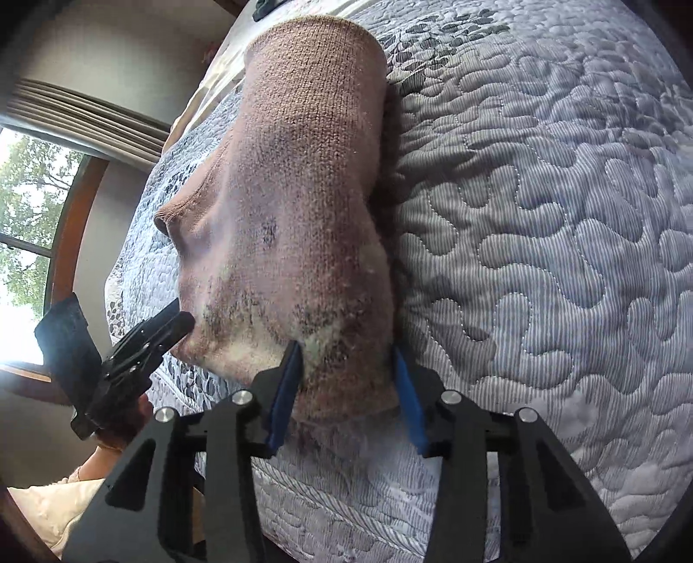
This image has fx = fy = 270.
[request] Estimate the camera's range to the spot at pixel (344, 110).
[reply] 10.8 centimeters.
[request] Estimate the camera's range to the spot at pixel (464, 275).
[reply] 12.4 centimeters.
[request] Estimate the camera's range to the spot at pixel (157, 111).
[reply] 105.6 centimeters.
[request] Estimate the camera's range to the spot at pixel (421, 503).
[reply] 10.7 centimeters.
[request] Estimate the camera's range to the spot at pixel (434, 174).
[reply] 14.3 centimeters.
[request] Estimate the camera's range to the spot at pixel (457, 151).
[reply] 13.5 centimeters.
